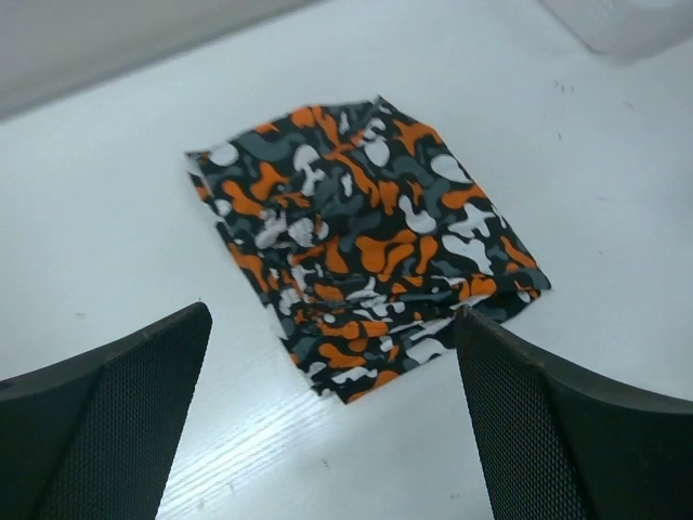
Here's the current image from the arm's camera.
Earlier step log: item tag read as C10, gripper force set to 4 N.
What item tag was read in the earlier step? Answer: The item tag was read as C10.
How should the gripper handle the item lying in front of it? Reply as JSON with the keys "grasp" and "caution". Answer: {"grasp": "pinch an edge or a raised fold gently between the fingers", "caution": "it is soft and may bunch up, so lift slowly and avoid dragging it"}
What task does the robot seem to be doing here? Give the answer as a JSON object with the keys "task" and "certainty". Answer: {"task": "handling a piece of cloth, perhaps to pick it up or fold it", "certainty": "moderate"}
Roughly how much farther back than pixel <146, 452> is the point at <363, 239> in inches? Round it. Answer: Just about 13 inches.
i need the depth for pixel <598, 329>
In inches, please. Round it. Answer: The camera is 17 inches from pixel <598, 329>.
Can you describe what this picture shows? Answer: A piece of cloth with an orange, white, grey and black camouflage-like pattern lies wrinkled on a white surface, with two dark gripper fingers in the foreground.
